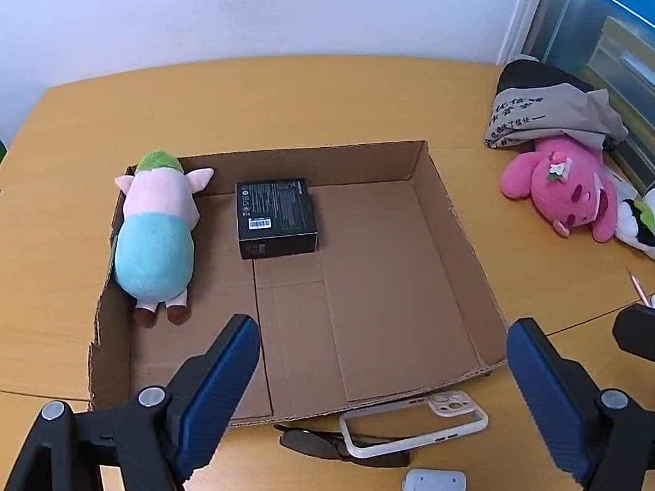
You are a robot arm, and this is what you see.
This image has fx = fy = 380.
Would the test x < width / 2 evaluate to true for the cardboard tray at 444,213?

no

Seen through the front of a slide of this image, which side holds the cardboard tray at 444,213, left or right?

right

